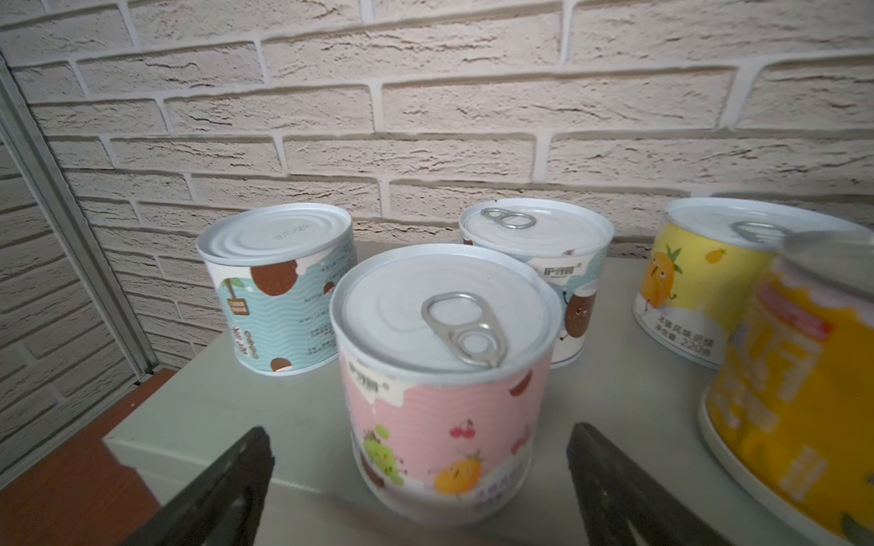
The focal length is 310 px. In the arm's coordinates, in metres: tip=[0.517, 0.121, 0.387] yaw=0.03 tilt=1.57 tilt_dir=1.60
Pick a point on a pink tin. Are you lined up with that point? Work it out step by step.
Pink tin: at (444, 415)
Going straight down, the gripper lands at: (415, 440)
Offset right in the image ≈ 0.010 m
Offset up in the image ≈ -0.009 m (measured parallel to the ground, though from here the point appears above the landing spot)
Image right, in the arm's axes = (cos(yaw), sin(yaw)) = (cos(0.03), sin(0.03)) = (1.000, 0.030)
Image up, in the arm's axes = (-sin(yaw), cos(yaw)) = (-0.030, 1.000)
Move = offset right × image right + offset up × image up = 0.010 × (1.000, 0.030) + (-0.009) × (-0.030, 1.000) = (0.010, -0.009) m
Goal = tip + move = (0.517, 0.121) + (0.010, -0.009) = (0.527, 0.112) m
Distance to move = √(0.010² + (-0.009)²) = 0.013 m
Lined up (within 0.02 m)? 0.013 < 0.02, so yes
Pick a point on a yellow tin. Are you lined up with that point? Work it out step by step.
Yellow tin: at (681, 292)
Going straight down, the gripper lands at: (415, 440)
Offset right in the image ≈ 0.136 m
Offset up in the image ≈ 0.070 m
Image right, in the arm's axes = (cos(yaw), sin(yaw)) = (cos(0.03), sin(0.03)) = (1.000, 0.030)
Image up, in the arm's axes = (-sin(yaw), cos(yaw)) = (-0.030, 1.000)
Move = offset right × image right + offset up × image up = 0.136 × (1.000, 0.030) + 0.070 × (-0.030, 1.000) = (0.134, 0.074) m
Goal = tip + move = (0.517, 0.121) + (0.134, 0.074) = (0.651, 0.195) m
Distance to move = √(0.134² + 0.074²) = 0.153 m
Lined up (within 0.02 m)? 0.153 ≥ 0.02, so no
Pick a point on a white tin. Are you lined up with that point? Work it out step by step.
White tin: at (575, 288)
Going straight down, the gripper lands at: (415, 440)
Offset right in the image ≈ 0.074 m
Offset up in the image ≈ 0.056 m
Image right, in the arm's axes = (cos(yaw), sin(yaw)) = (cos(0.03), sin(0.03)) = (1.000, 0.030)
Image up, in the arm's axes = (-sin(yaw), cos(yaw)) = (-0.030, 1.000)
Move = offset right × image right + offset up × image up = 0.074 × (1.000, 0.030) + 0.056 × (-0.030, 1.000) = (0.072, 0.058) m
Goal = tip + move = (0.517, 0.121) + (0.072, 0.058) = (0.589, 0.179) m
Distance to move = √(0.072² + 0.058²) = 0.092 m
Lined up (within 0.02 m)? 0.092 ≥ 0.02, so no
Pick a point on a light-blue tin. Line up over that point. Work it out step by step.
Light-blue tin: at (279, 303)
Going straight down, the gripper lands at: (415, 440)
Offset right in the image ≈ -0.060 m
Offset up in the image ≈ 0.057 m
Image right, in the arm's axes = (cos(yaw), sin(yaw)) = (cos(0.03), sin(0.03)) = (1.000, 0.030)
Image up, in the arm's axes = (-sin(yaw), cos(yaw)) = (-0.030, 1.000)
Move = offset right × image right + offset up × image up = -0.060 × (1.000, 0.030) + 0.057 × (-0.030, 1.000) = (-0.062, 0.055) m
Goal = tip + move = (0.517, 0.121) + (-0.062, 0.055) = (0.455, 0.176) m
Distance to move = √((-0.062)² + 0.055²) = 0.083 m
Lined up to begin with (within 0.02 m)? 0.083 ≥ 0.02, so no
